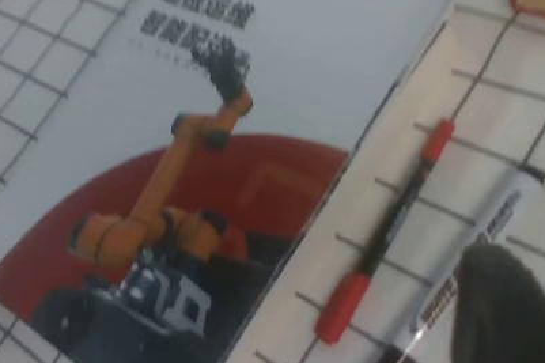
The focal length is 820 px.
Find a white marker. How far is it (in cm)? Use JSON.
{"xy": [519, 191], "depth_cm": 40.8}
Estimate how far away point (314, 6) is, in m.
0.494
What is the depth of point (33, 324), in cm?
48.1
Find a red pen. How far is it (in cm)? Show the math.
Pixel: (335, 317)
Opposite edges: (323, 340), (442, 120)
Span in the image = sqrt((442 - 323)**2 + (340 - 120)**2) = 250 px
Physical span ~ 13.7 cm
Depth = focal length * physical span / span in the image = 820 * 13.7 / 250 = 44.9 cm
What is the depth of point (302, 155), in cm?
44.9
